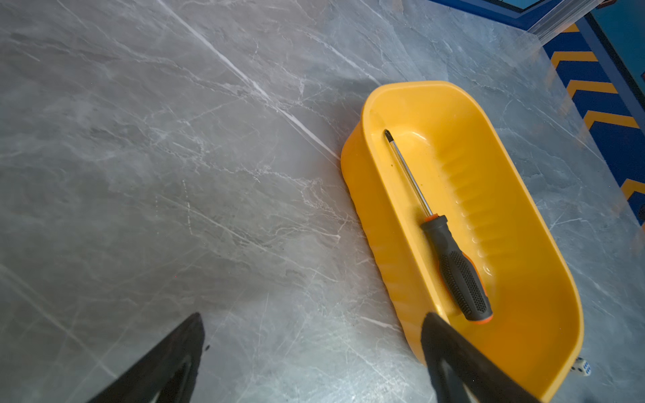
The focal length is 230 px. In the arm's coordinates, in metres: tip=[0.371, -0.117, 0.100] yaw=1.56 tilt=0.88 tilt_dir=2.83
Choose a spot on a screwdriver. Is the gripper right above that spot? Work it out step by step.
Screwdriver: pixel (462, 280)
Going straight down, the gripper lands at: (274, 311)
Offset right in the image ~ 0.168 m
Offset up in the image ~ 0.021 m
Image right, in the arm's axes = (cos(yaw), sin(yaw)) = (cos(1.56), sin(1.56)) = (0.011, 1.000)
Image up, in the arm's axes = (-sin(yaw), cos(yaw)) = (-1.000, 0.011)
Move = offset right * image right + offset up * image up = 0.168 * (0.011, 1.000) + 0.021 * (-1.000, 0.011) = (-0.019, 0.168) m
Target = tip + move = (0.371, -0.117) + (-0.019, 0.168) = (0.352, 0.051) m
Distance to move = sqrt((-0.019)**2 + 0.168**2) = 0.169 m
Lined up (within 0.02 m)? 0.169 >= 0.02, so no
